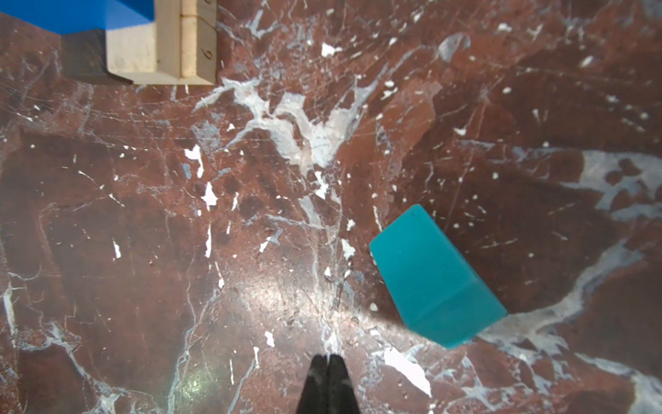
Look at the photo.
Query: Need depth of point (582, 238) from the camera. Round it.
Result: 11 cm.
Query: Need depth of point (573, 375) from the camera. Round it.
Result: 11 cm.
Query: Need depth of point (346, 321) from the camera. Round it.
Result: 14 cm.
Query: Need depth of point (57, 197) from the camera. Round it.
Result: 18 cm.
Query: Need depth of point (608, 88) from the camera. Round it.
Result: 10 cm.
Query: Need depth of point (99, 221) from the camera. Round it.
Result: 18 cm.
